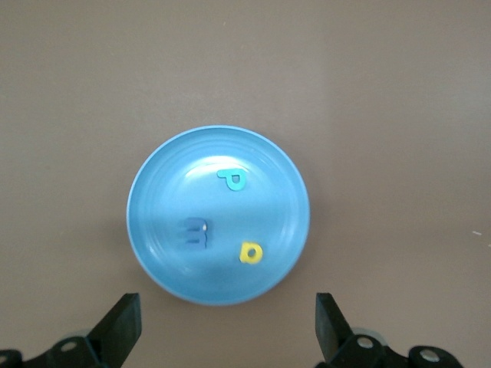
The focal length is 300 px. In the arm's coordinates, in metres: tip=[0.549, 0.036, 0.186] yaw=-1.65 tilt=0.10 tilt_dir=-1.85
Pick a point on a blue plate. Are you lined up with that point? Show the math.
Blue plate: at (219, 212)
Going straight down, the gripper lands at: (224, 224)
Error right in the picture ≈ -0.005 m
Error up in the picture ≈ 0.014 m
Picture right, in the arm's axes = (cos(yaw), sin(yaw)) = (cos(-1.65), sin(-1.65)) = (-0.079, -0.997)
Picture up, in the arm's axes = (-sin(yaw), cos(yaw)) = (0.997, -0.079)
Move = error right × picture right + error up × picture up = -0.005 × (-0.079, -0.997) + 0.014 × (0.997, -0.079) = (0.014, 0.004) m
Goal = tip + move = (0.549, 0.036) + (0.014, 0.004) = (0.563, 0.040) m
Distance to move = √(0.014² + 0.004²) = 0.015 m
Lined up (within 0.02 m)? 0.015 < 0.02, so yes
